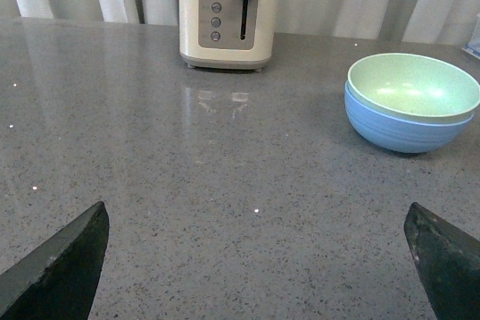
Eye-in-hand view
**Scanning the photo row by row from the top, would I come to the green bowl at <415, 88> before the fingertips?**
Yes

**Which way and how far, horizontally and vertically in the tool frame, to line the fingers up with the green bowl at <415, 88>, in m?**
Right by 0.237 m; down by 0.096 m

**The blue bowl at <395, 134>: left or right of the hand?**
Right

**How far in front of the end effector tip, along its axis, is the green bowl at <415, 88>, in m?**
0.339 m

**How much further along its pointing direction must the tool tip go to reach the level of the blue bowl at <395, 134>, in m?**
0.243 m

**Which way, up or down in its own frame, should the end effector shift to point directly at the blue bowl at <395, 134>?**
Down

